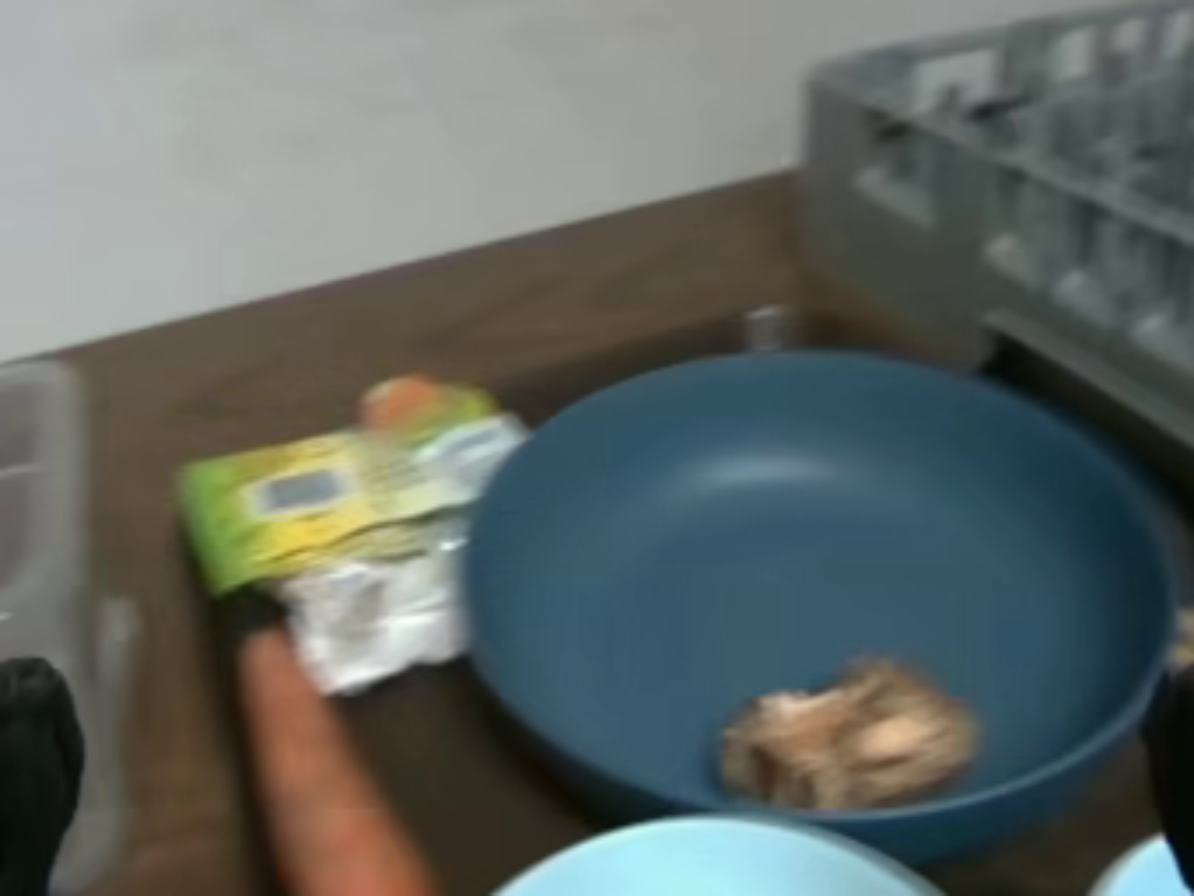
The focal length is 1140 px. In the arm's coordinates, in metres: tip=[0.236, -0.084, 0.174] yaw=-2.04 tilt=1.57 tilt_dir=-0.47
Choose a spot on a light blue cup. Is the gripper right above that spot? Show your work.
Light blue cup: pixel (688, 880)
Spot straight below the gripper: below the image
Offset right in the image: about 0.007 m
Offset up in the image: about 0.093 m
Image right, in the arm's axes = (cos(yaw), sin(yaw)) = (cos(-2.04), sin(-2.04)) = (-0.452, -0.892)
Image up, in the arm's axes = (-sin(yaw), cos(yaw)) = (0.892, -0.452)
Move = offset right * image right + offset up * image up = 0.007 * (-0.452, -0.892) + 0.093 * (0.892, -0.452) = (0.080, -0.048) m
New position = tip + move = (0.236, -0.084) + (0.080, -0.048) = (0.316, -0.132) m
Length of the move = sqrt(0.080^2 + (-0.048)^2) = 0.093 m
Lined up (within 0.02 m)? 0.093 >= 0.02, so no
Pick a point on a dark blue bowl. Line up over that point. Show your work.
Dark blue bowl: pixel (789, 512)
Spot straight below the gripper: below the image
Offset right in the image: about 0.050 m
Offset up in the image: about 0.260 m
Image right, in the arm's axes = (cos(yaw), sin(yaw)) = (cos(-2.04), sin(-2.04)) = (-0.452, -0.892)
Image up, in the arm's axes = (-sin(yaw), cos(yaw)) = (0.892, -0.452)
Move = offset right * image right + offset up * image up = 0.050 * (-0.452, -0.892) + 0.260 * (0.892, -0.452) = (0.209, -0.162) m
New position = tip + move = (0.236, -0.084) + (0.209, -0.162) = (0.445, -0.246) m
Length of the move = sqrt(0.209^2 + (-0.162)^2) = 0.264 m
Lined up before moving (within 0.02 m)? 0.264 >= 0.02, so no
